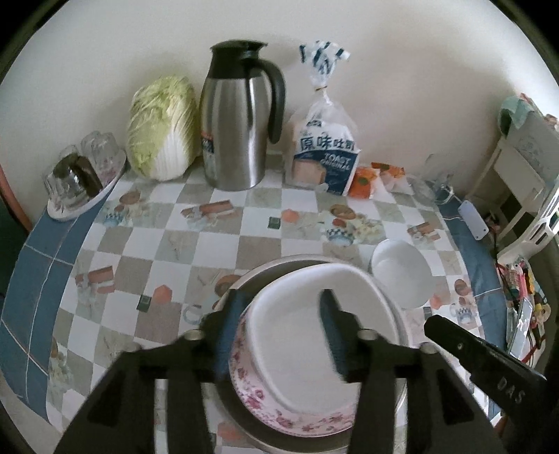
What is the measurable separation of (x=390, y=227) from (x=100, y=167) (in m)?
0.697

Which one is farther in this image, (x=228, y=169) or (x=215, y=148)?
(x=228, y=169)

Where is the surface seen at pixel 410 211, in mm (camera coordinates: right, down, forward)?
(303, -65, 423)

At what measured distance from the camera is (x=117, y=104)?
0.349 metres

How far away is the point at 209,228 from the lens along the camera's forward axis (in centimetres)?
34.0

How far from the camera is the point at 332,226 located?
36.9 cm

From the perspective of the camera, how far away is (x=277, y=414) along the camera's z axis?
0.525 feet

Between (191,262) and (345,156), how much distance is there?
307 mm

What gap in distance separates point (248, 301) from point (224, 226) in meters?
0.163

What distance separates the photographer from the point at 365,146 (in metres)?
0.477

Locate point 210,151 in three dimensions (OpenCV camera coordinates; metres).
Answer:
(-0.118, -0.154, 0.337)

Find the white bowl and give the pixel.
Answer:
[314, 335]

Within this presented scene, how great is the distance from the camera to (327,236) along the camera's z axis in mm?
354

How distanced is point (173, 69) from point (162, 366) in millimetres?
525

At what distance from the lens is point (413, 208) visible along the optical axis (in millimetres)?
434

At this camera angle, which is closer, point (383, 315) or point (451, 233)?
point (383, 315)

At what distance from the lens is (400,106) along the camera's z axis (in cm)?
37.6

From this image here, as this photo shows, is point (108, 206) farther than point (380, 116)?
No
